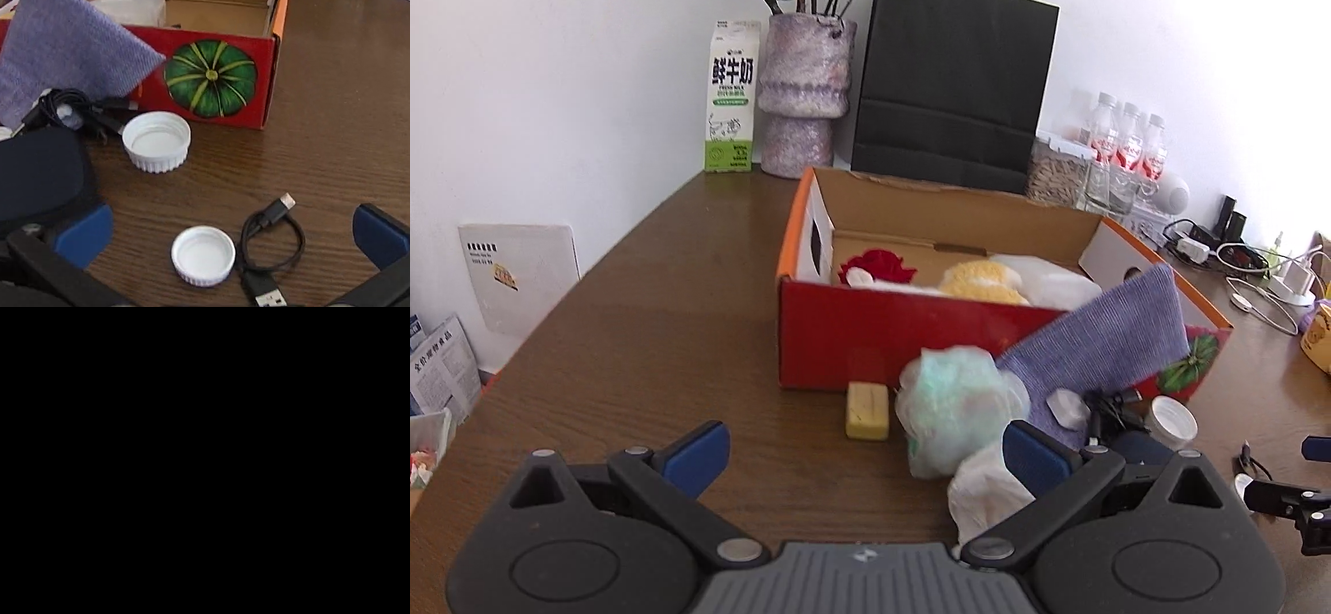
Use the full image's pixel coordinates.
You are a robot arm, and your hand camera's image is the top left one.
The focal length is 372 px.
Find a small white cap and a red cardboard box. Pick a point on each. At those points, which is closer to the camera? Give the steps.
Small white cap: pixel (204, 255), depth ≈ 16.8 cm
Red cardboard box: pixel (223, 82), depth ≈ 23.0 cm
Depths: 16.8 < 23.0
Closer to the camera: small white cap
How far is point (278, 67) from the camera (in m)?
0.323
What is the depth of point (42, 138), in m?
0.194
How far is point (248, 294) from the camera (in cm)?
16.1
